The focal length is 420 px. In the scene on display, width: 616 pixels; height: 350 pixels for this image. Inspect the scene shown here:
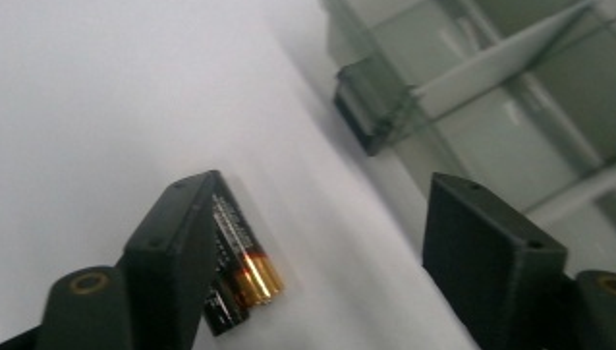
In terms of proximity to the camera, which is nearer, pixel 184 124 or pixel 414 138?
pixel 414 138

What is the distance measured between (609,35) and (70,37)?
199 millimetres

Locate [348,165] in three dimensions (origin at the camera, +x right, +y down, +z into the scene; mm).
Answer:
(15, -4, 162)

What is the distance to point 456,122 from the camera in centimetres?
16.4

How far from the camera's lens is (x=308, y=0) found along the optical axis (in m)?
0.18

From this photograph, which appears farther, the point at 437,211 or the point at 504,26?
the point at 504,26

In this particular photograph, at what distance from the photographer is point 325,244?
0.15 meters

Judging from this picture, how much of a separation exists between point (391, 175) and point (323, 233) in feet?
0.11

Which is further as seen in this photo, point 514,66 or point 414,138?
point 514,66

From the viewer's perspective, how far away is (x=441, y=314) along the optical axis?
0.15 metres

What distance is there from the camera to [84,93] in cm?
17.0

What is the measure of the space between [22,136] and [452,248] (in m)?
0.17

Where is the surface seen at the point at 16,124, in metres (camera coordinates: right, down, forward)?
(-0.121, -0.021, 0.166)

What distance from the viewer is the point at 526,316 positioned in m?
0.07

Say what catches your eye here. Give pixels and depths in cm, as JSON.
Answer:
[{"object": "batteries", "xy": [236, 263], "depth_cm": 13.8}]

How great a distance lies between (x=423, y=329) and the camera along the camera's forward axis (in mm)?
146

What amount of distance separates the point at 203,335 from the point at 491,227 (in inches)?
4.28

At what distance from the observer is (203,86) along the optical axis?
0.17 meters
